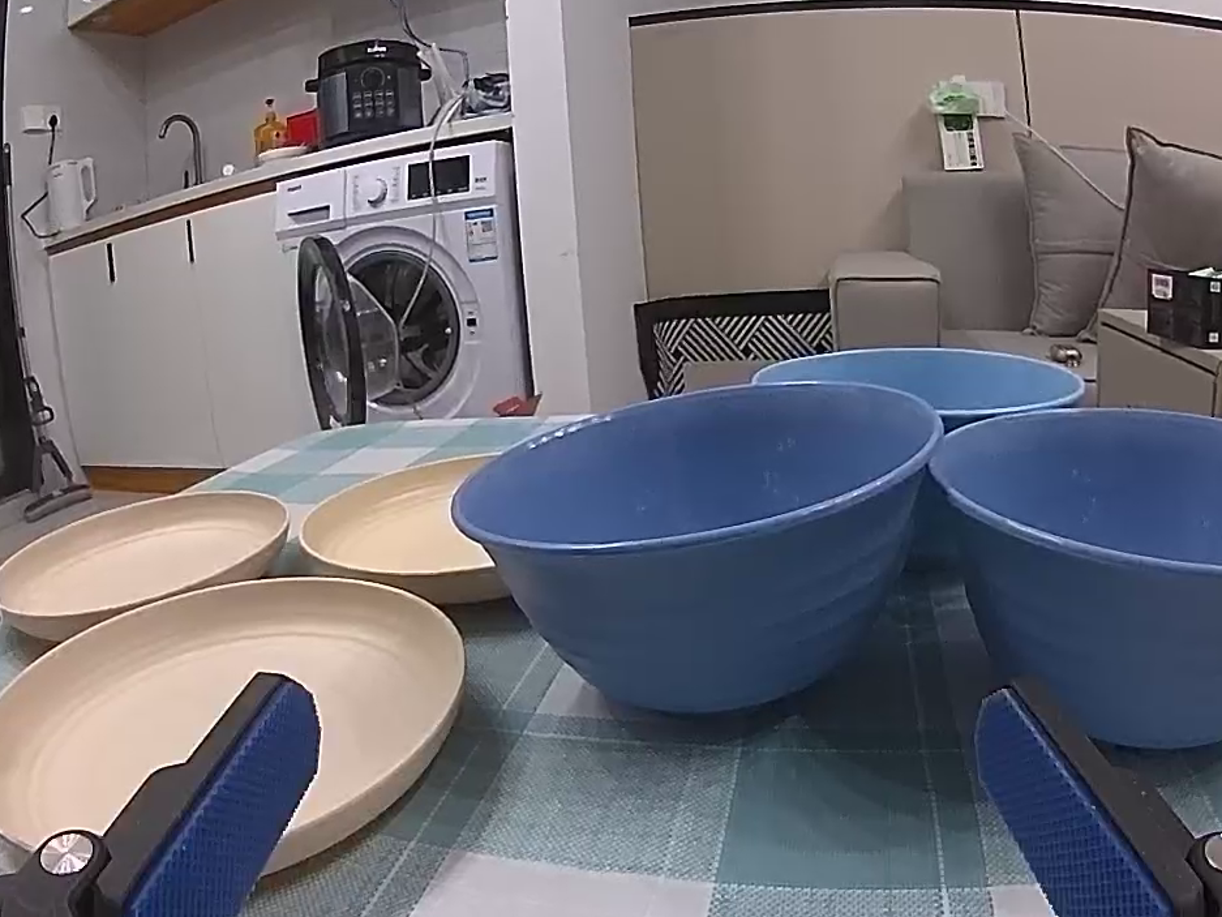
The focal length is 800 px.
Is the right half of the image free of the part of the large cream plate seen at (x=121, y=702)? yes
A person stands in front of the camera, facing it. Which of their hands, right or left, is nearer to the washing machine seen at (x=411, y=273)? right
